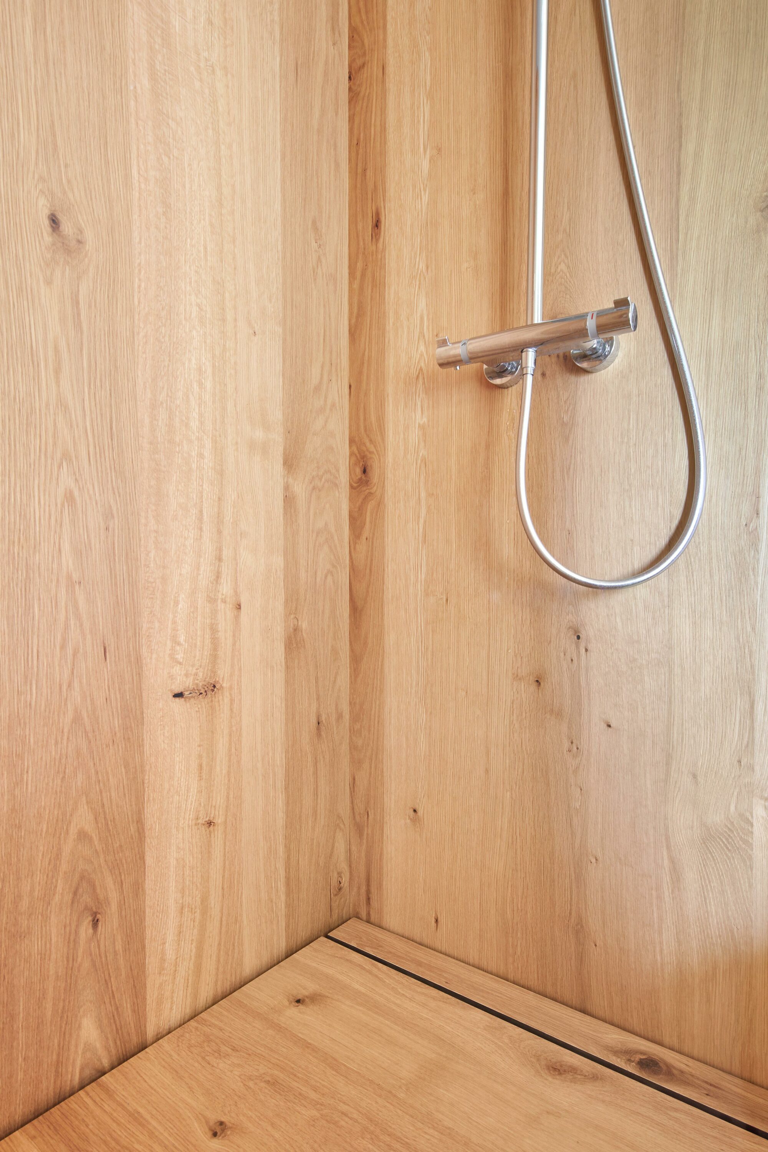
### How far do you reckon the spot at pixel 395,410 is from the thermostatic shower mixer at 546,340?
0.324 m

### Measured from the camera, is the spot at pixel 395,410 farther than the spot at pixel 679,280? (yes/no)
Yes

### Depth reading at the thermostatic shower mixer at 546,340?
0.967 m

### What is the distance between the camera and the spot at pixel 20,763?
0.866 m

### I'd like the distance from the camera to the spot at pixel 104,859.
0.943 m

